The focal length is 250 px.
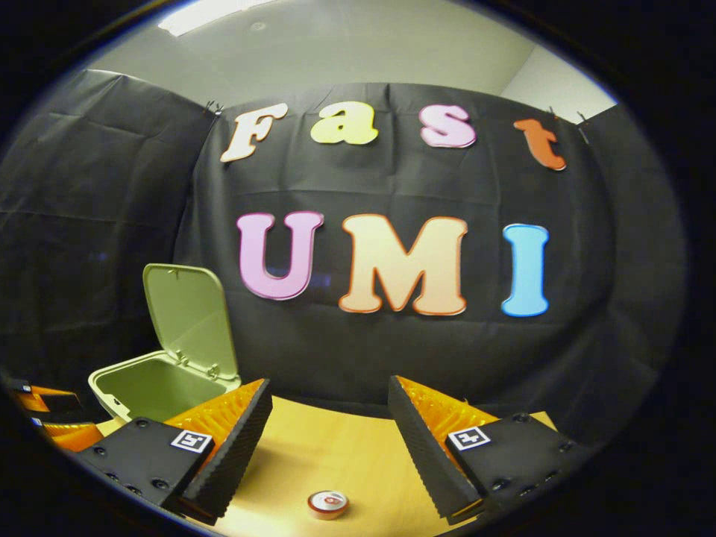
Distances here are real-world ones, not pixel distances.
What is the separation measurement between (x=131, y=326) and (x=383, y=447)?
99.5 cm

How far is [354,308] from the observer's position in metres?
0.67

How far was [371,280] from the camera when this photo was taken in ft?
2.20

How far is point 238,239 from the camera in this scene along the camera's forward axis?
80.6 cm

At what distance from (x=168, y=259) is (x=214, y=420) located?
1.04m

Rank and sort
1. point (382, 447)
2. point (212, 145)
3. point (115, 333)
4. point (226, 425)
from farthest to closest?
point (212, 145) > point (115, 333) > point (382, 447) > point (226, 425)

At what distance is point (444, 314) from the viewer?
614 mm

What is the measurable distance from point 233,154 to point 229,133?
0.633 feet

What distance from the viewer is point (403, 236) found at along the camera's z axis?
66.6cm

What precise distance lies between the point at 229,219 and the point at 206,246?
0.488ft

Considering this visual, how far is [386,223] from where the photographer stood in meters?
0.68

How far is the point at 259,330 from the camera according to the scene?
74.1 cm

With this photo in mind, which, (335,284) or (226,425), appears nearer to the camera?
(226,425)

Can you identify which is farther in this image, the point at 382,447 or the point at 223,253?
the point at 223,253

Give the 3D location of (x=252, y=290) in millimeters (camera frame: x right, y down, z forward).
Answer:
(-347, 78, 762)

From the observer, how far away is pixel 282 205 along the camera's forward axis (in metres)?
0.76

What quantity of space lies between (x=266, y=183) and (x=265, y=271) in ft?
1.18

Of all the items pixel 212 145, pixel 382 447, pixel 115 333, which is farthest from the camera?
pixel 212 145

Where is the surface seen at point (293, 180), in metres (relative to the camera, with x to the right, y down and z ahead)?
(-0.204, -0.339, 0.763)

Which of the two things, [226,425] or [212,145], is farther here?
[212,145]

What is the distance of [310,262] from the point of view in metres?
0.72

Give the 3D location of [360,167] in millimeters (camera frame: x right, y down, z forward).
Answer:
(18, -360, 719)

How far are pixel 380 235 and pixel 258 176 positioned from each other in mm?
526
